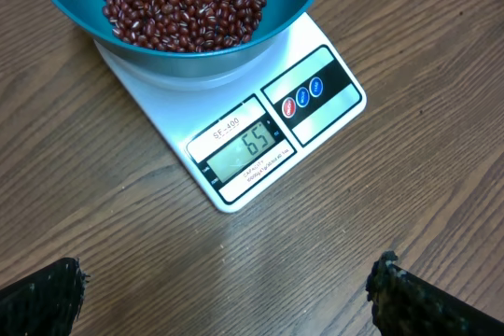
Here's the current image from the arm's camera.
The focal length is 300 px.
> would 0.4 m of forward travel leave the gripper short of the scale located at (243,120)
No
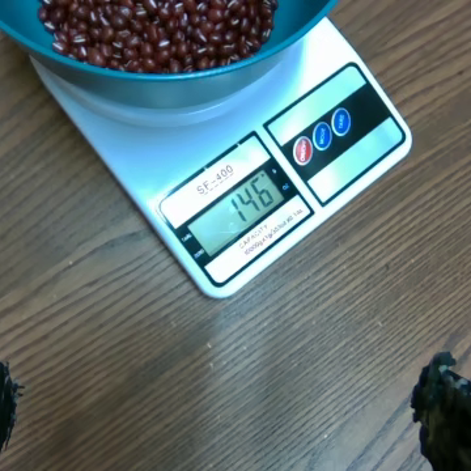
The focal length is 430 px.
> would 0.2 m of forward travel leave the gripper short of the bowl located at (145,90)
No
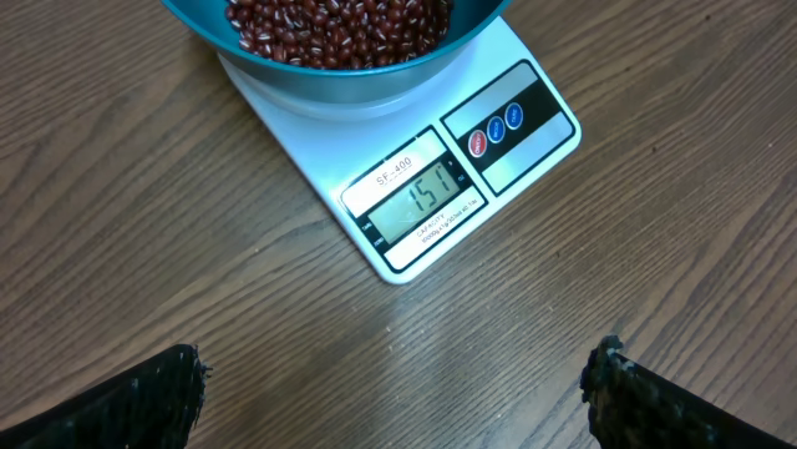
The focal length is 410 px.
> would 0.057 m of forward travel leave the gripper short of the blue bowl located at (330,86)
Yes
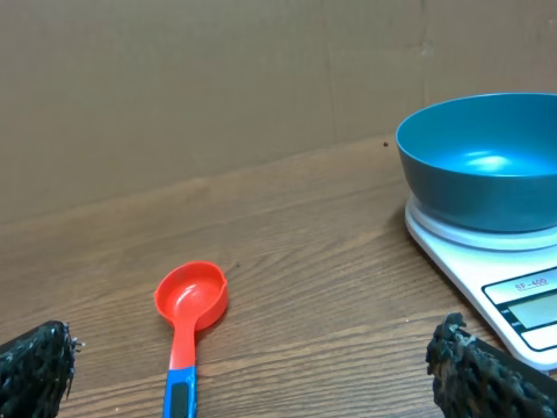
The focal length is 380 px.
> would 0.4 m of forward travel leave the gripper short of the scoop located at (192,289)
No
